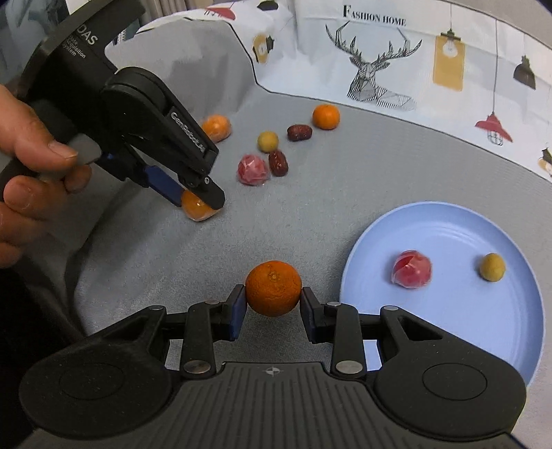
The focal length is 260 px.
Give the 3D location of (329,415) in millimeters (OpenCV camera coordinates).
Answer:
(11, 37, 42)

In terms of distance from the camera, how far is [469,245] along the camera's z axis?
195 mm

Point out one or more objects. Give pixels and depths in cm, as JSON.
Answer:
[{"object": "mandarin", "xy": [273, 288], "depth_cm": 13.1}, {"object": "deer", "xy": [380, 62], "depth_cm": 37.8}, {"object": "wrapped red fruit", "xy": [411, 269], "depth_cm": 17.3}, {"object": "blue plate", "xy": [449, 311], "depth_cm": 16.7}, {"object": "small yellow fruit", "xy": [492, 267], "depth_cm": 16.7}]

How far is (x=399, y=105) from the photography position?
358 mm

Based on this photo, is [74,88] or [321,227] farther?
[321,227]

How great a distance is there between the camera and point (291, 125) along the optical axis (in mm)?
348

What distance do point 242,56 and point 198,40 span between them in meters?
0.09

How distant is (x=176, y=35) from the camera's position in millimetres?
268

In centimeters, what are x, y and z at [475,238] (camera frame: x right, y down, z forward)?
(19.5, 0.7, 19.3)

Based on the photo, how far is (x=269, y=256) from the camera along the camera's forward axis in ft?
0.73

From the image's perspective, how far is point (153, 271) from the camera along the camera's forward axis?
221mm

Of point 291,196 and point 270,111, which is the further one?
point 270,111

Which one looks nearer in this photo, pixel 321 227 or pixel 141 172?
pixel 141 172

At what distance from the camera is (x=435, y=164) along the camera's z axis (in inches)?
10.87

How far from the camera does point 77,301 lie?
205 millimetres

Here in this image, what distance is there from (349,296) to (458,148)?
0.30 meters

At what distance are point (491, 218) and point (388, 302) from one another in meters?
0.18

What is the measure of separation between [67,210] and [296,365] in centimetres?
25.7
